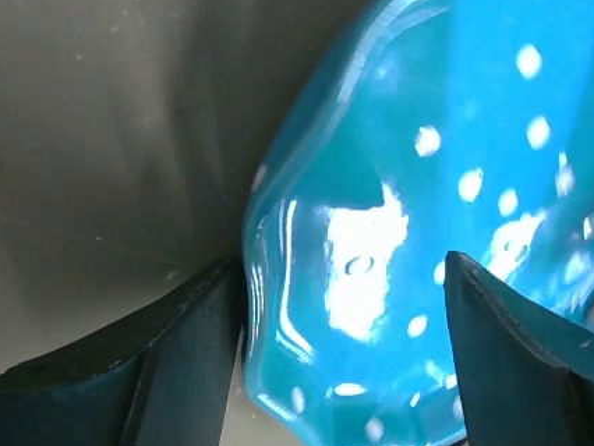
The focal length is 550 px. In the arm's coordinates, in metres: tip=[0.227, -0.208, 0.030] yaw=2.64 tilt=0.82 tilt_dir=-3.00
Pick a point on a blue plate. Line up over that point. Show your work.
Blue plate: at (530, 112)
Spot straight below the gripper: (329, 259)
Offset right in the picture ≈ 0.075 m
Offset up in the picture ≈ 0.031 m
Picture right, in the arm's axes = (cos(yaw), sin(yaw)) = (cos(2.64), sin(2.64)) = (-0.877, 0.481)
Picture up, in the arm's axes = (-sin(yaw), cos(yaw)) = (-0.481, -0.877)
Move = offset right × picture right + offset up × picture up = 0.075 × (-0.877, 0.481) + 0.031 × (-0.481, -0.877) = (-0.081, 0.009) m
New position = tip + move = (0.227, -0.208) + (-0.081, 0.009) = (0.146, -0.199) m
Distance to move = √((-0.081)² + 0.009²) = 0.081 m
Lined up before the move (within 0.02 m)? 0.081 ≥ 0.02, so no
